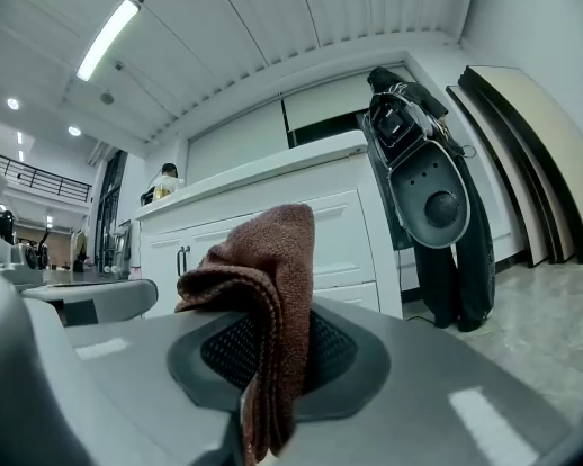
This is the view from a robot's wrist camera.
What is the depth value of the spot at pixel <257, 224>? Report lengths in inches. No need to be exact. 4 inches
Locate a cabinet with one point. <351, 227>
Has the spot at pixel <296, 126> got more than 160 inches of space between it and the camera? No
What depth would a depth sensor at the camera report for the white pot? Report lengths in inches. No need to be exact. Not in this picture
